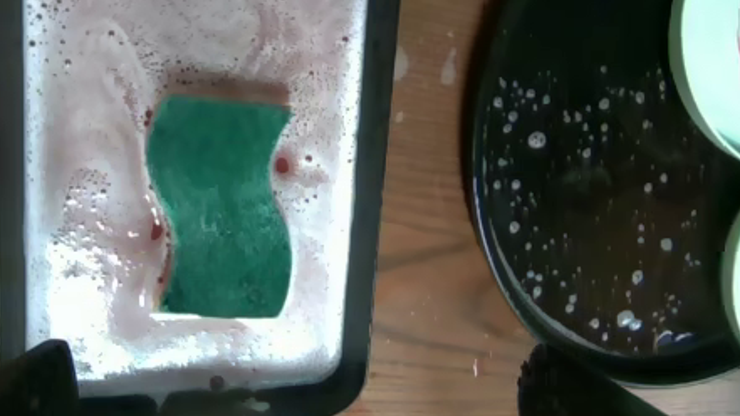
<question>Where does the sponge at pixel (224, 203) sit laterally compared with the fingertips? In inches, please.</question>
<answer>1.5 inches left</answer>
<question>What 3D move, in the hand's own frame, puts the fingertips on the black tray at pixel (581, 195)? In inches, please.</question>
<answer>7.3 inches right, 3.7 inches down and 9.7 inches forward</answer>
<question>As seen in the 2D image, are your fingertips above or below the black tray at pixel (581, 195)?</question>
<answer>below</answer>
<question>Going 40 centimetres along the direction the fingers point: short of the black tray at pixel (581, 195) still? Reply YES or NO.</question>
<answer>NO</answer>
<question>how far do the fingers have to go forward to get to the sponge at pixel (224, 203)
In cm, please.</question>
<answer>17.2 centimetres</answer>
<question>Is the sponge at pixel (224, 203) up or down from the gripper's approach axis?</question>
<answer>down</answer>
